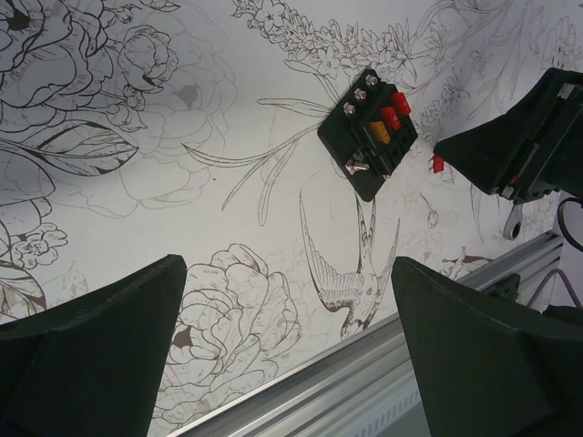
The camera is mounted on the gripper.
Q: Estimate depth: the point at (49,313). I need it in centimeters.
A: Roughly 8.6 centimeters.
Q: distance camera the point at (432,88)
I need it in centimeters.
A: Roughly 33.0 centimeters.
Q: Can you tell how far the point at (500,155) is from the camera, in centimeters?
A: Roughly 29.4 centimeters.
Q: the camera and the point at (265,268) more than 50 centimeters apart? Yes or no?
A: No.
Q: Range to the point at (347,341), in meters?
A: Roughly 0.351 meters.
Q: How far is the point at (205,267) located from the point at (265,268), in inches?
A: Roughly 1.9 inches.
